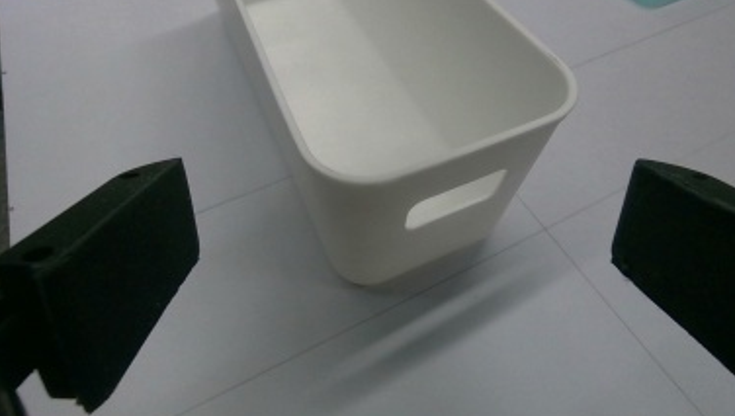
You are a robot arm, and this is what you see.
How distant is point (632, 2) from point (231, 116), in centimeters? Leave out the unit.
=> 31.8
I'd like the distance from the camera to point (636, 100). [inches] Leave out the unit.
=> 10.6
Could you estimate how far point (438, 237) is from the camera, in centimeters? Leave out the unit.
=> 18.0
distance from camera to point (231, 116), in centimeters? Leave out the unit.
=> 26.7
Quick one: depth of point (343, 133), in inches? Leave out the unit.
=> 10.0
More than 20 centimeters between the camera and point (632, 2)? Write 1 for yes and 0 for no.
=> 1
